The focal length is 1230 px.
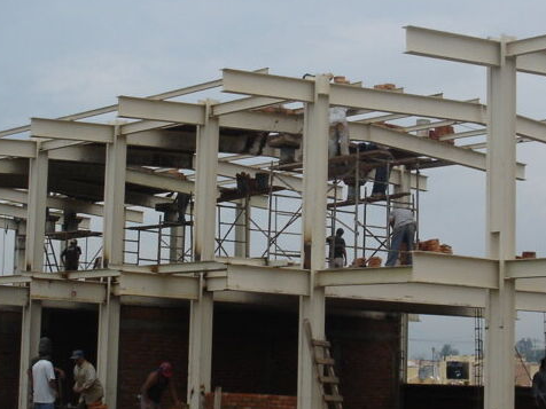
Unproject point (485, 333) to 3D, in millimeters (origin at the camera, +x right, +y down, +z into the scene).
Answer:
(3149, 1919, 18070)

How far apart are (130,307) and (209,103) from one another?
425 cm

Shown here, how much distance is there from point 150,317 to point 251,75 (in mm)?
5932

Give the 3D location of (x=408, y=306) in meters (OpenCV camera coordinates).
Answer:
(2.84, 2.13, 25.55)

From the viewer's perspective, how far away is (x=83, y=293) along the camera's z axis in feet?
76.4

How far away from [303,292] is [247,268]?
110cm

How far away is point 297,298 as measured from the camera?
75.0 feet

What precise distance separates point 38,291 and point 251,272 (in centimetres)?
527

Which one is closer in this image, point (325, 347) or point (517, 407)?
point (325, 347)

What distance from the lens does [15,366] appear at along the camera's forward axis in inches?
1037

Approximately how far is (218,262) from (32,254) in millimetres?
5596

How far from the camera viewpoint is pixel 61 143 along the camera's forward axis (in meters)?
25.3

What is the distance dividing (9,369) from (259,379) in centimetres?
538

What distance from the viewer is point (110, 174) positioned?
79.1ft

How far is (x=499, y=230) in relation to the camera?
59.7 ft

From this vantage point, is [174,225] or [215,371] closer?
[215,371]

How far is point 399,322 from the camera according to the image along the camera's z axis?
2652 cm

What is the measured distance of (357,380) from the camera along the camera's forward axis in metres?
25.7

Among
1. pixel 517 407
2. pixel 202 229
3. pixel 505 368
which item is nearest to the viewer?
pixel 505 368

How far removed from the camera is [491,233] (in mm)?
18269

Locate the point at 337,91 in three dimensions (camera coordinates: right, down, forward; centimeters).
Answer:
(111, -195, 2107)

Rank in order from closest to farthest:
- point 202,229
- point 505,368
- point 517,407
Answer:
point 505,368 < point 202,229 < point 517,407

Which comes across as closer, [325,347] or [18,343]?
[325,347]
